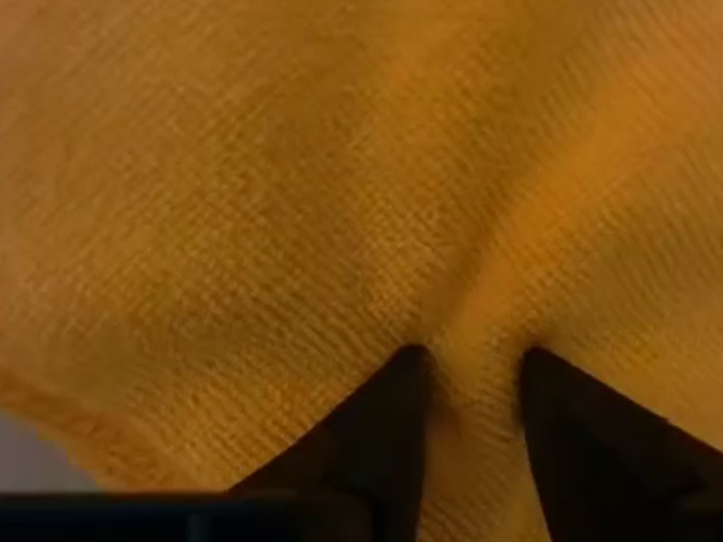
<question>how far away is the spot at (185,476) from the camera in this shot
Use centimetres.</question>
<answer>Estimated at 10.0 centimetres.</answer>
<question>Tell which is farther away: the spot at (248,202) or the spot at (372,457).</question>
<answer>The spot at (248,202), it's more distant.</answer>
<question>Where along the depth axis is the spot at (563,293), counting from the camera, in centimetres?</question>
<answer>Around 10.0 centimetres.</answer>
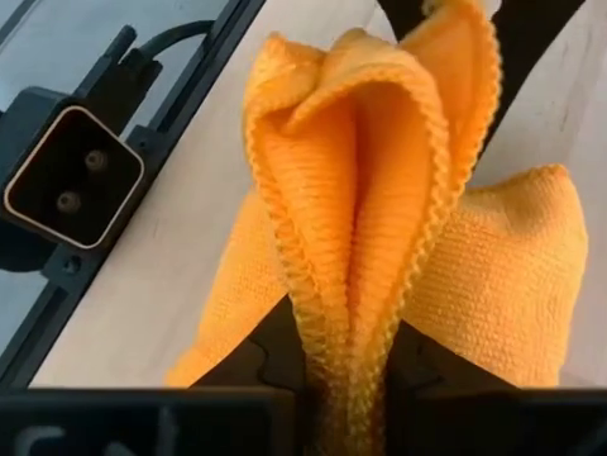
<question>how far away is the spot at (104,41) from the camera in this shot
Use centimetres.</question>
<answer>Estimated at 148.7 centimetres.</answer>
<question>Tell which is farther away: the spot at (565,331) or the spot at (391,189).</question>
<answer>The spot at (565,331), it's more distant.</answer>
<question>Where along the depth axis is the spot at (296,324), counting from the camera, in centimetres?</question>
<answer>Around 7.8 centimetres.</answer>
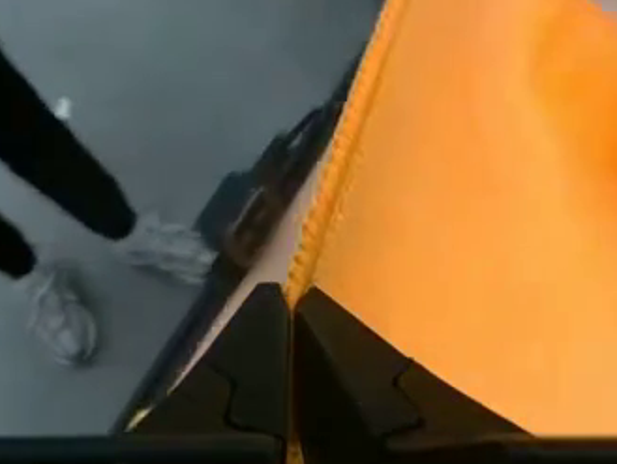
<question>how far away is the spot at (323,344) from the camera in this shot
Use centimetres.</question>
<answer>Estimated at 8.1 centimetres.</answer>
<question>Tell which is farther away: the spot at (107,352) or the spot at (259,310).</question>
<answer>The spot at (107,352), it's more distant.</answer>
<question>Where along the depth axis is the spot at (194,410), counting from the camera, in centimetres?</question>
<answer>Around 6.2 centimetres.</answer>
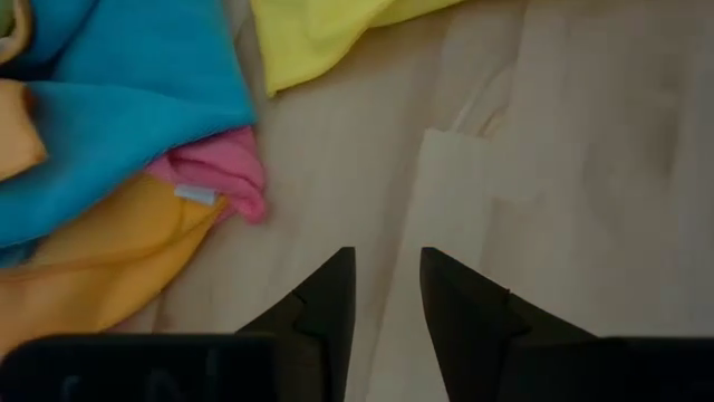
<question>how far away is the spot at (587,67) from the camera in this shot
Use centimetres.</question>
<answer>Estimated at 21.6 centimetres.</answer>
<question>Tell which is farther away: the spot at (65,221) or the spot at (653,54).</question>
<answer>The spot at (653,54), it's more distant.</answer>
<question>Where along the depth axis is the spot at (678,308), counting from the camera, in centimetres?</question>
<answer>Around 19.0 centimetres.</answer>
